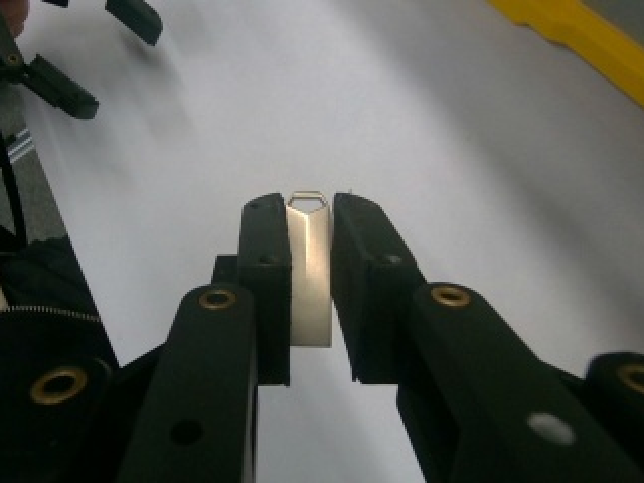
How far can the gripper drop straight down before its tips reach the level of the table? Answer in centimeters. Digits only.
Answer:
13.3
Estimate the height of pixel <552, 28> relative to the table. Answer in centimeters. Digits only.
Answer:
1.6
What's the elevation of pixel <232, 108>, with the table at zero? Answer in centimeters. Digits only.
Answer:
0.0
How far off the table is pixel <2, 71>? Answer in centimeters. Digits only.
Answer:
8.9
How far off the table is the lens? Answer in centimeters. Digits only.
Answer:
24.0
